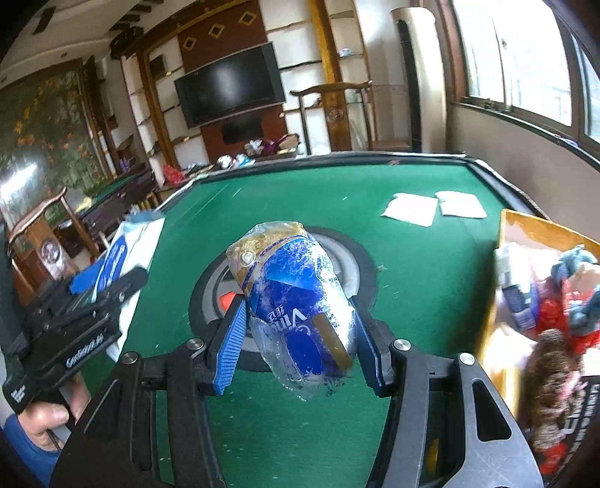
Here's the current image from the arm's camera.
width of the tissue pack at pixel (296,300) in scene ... 4.9 cm.
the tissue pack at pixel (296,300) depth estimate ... 10.1 cm.
